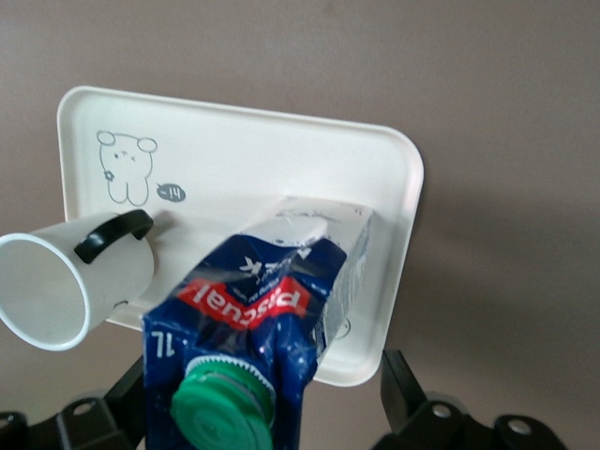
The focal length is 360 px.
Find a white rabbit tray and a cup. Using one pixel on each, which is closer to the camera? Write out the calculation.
White rabbit tray: at (209, 163), depth ≈ 29.7 cm
Cup: at (92, 281), depth ≈ 26.1 cm
Compare the depths: 26.1 < 29.7
Answer: cup
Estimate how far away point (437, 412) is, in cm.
10.3
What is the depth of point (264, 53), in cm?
26.5
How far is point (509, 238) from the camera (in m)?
0.260
